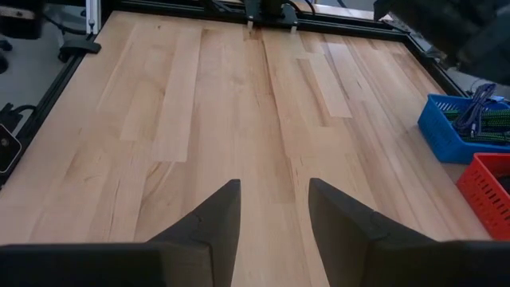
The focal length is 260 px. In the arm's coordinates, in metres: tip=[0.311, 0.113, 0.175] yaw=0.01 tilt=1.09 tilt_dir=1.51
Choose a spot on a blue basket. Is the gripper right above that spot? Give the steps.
Blue basket: pixel (454, 151)
Going straight down, the gripper lands: below the image
Gap right in the image ≈ 0.311 m
Gap up in the image ≈ 0.188 m
Image right, in the arm's axes = (cos(yaw), sin(yaw)) = (cos(0.01), sin(0.01)) = (1.000, 0.010)
Image up, in the arm's axes = (-sin(yaw), cos(yaw)) = (-0.010, 1.000)
Move = gap right × image right + gap up × image up = 0.311 × (1.000, 0.010) + 0.188 × (-0.010, 1.000) = (0.309, 0.191) m
Goal = tip + move = (0.311, 0.113) + (0.309, 0.191) = (0.620, 0.304) m
Distance to move = √(0.309² + 0.191²) = 0.363 m
Lined up (within 0.02 m)? 0.363 ≥ 0.02, so no
